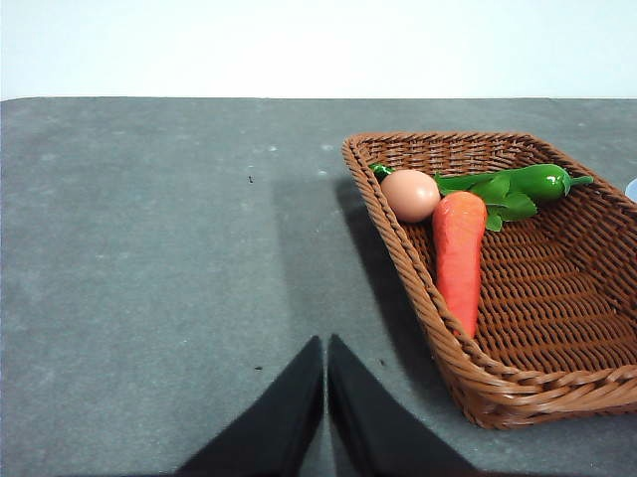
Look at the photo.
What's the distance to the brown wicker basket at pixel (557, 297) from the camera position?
31.3 centimetres
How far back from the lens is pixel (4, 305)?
29.3 centimetres
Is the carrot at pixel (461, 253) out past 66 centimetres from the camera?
no
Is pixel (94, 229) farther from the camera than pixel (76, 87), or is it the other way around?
pixel (76, 87)
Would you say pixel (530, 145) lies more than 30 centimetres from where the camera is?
yes
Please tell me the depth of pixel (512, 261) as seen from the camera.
34.6 centimetres
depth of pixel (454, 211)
32.7 centimetres
